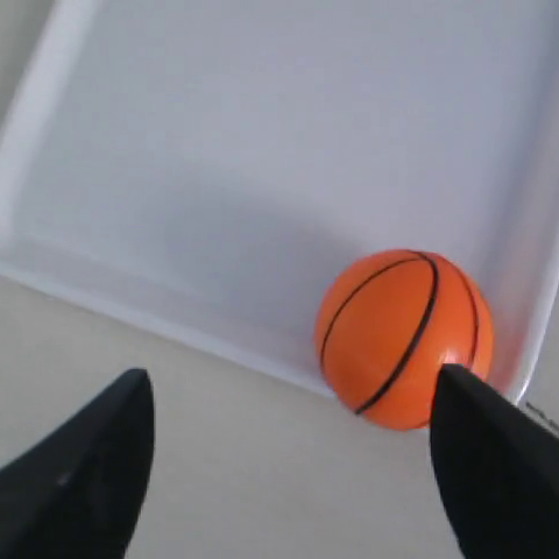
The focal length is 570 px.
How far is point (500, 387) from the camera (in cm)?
21.0
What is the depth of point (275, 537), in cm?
22.2
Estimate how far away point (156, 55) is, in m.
0.279
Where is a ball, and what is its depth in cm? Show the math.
Pixel: (403, 339)
Edge pixels: (332, 388), (471, 281)
Apparent size = sqrt((471 - 332)**2 + (388 - 281)**2) = 175 px
True size ~ 5.3 cm
Depth = focal length * true size / apparent size = 570 * 5.3 / 175 = 17.3 cm
